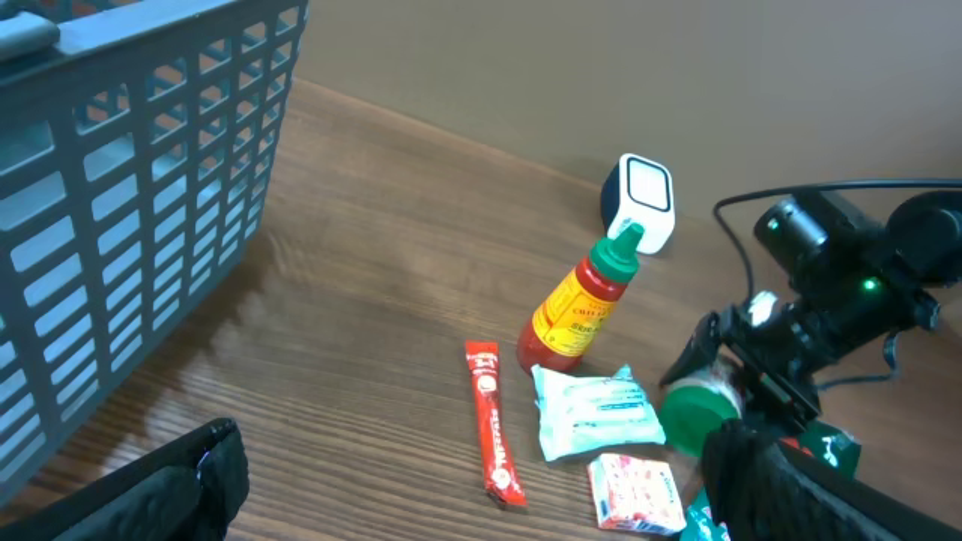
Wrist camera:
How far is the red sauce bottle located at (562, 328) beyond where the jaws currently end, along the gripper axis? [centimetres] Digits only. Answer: 30.2
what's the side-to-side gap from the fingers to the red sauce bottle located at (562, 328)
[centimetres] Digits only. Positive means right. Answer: +7.2
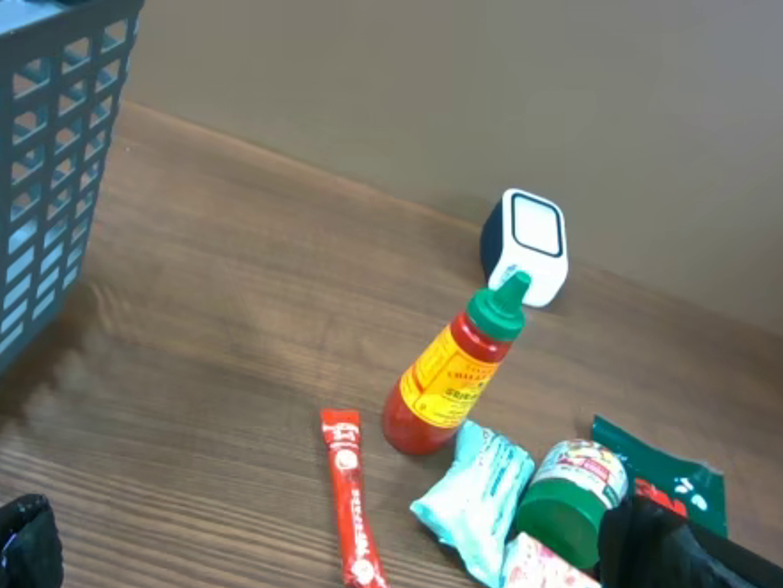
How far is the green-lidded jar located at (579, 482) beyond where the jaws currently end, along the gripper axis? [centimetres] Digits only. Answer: 27.5
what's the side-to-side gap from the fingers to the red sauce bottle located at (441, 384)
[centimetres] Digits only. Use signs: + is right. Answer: +7.7
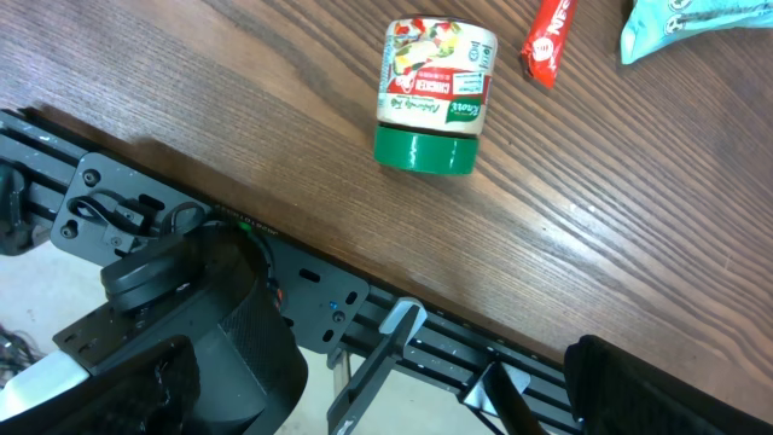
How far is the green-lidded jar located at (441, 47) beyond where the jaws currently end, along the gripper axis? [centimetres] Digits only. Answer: 15.8
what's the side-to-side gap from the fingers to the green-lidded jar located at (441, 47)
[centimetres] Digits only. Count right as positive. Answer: +3.0
